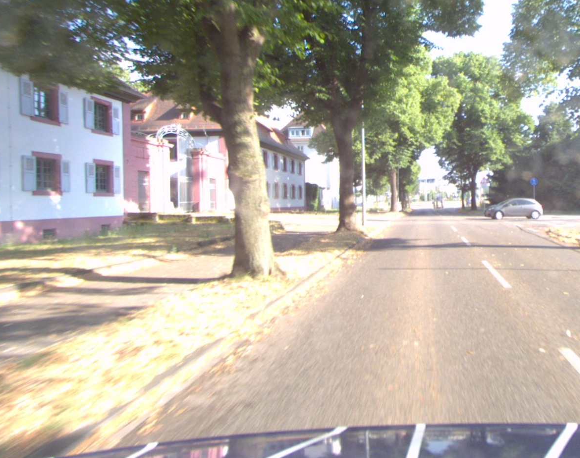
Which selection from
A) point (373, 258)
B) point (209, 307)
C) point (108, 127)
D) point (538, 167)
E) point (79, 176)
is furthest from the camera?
point (538, 167)

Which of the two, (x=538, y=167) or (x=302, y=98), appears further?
(x=538, y=167)

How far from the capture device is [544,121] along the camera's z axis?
43.7m

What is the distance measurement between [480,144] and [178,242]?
125ft

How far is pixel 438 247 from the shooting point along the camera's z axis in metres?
13.3

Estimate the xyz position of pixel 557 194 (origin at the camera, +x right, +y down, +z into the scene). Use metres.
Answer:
(23.48, -2.92, 34.62)

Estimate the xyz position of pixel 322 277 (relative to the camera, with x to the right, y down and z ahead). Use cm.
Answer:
(80, 100, 954)

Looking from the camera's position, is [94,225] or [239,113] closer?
[239,113]

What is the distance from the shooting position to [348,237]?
53.4 feet

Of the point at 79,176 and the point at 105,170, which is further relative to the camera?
the point at 105,170

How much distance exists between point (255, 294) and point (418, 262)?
4.85m

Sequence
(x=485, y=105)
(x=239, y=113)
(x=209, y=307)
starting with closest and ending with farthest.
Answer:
1. (x=209, y=307)
2. (x=239, y=113)
3. (x=485, y=105)

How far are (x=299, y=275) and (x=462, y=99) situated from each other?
39152 mm

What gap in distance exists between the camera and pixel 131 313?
7.31 m

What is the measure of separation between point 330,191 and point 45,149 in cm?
5510

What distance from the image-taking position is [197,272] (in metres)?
10.9

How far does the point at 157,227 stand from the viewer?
24824mm

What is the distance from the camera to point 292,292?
804cm

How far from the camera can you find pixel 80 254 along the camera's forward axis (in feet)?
47.0

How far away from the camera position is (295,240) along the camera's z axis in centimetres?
1693

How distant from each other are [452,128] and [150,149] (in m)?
29.3

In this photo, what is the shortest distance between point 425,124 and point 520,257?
1222 inches

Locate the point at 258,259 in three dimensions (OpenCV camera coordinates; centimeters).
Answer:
(-39, 51, 803)
